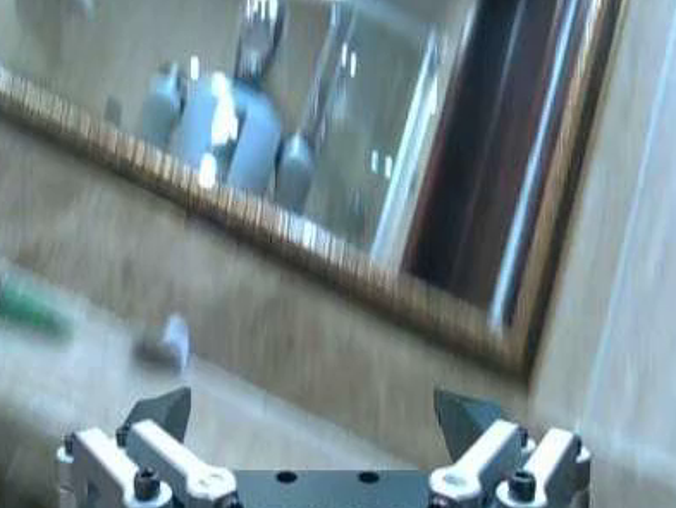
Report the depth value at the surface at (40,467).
It's about 13.4 inches away.
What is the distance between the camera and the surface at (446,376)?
Estimated at 28.3 inches.
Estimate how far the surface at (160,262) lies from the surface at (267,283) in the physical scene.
roughly 5.4 inches
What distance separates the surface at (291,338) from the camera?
Roughly 27.8 inches.
